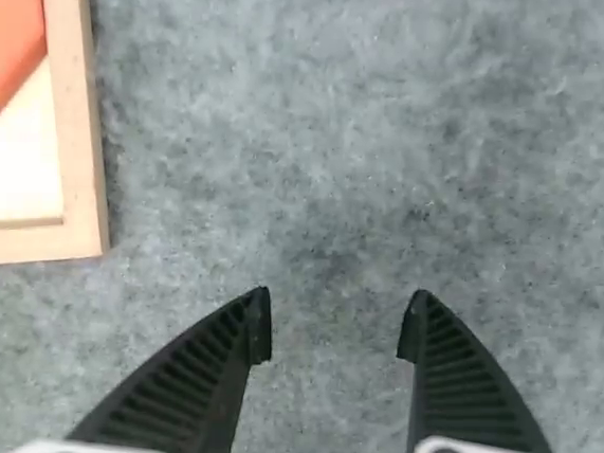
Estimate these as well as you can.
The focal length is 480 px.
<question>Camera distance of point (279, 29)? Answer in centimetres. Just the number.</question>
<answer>14.4</answer>
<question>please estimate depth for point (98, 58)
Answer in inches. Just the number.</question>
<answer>5.5</answer>
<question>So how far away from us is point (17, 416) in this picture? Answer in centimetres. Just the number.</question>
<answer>14.5</answer>
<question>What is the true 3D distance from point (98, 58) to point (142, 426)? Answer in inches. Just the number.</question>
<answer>4.2</answer>
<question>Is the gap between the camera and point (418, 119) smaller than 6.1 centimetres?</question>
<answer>No.</answer>
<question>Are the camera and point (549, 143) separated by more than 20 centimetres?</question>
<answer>No.</answer>
